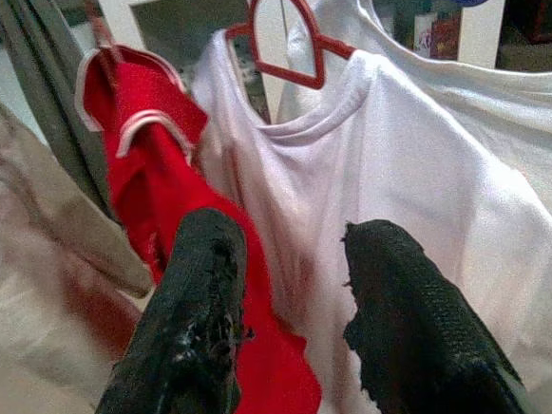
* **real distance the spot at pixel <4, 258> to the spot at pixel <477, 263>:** 32.9 cm.
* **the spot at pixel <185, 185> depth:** 20.9 cm.
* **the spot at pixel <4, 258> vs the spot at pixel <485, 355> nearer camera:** The spot at pixel <485, 355>.
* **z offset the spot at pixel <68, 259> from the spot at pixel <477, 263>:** 17.7 cm.
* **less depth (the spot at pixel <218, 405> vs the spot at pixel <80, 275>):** The spot at pixel <218, 405>.
